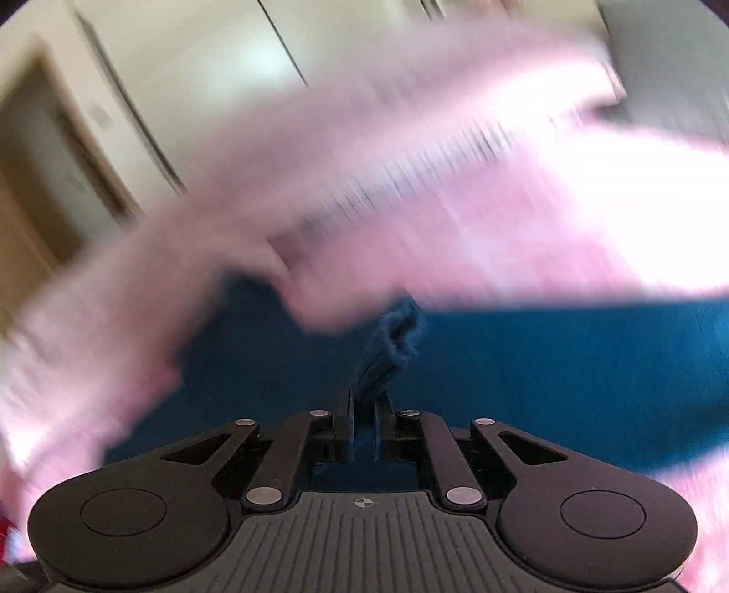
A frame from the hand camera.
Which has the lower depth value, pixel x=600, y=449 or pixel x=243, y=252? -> pixel x=600, y=449
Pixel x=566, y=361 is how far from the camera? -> 19.9 centimeters
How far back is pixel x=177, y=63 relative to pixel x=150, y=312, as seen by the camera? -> 87.0 centimeters
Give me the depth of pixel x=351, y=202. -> 48.5 centimeters
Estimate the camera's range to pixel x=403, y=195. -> 45.7 centimeters
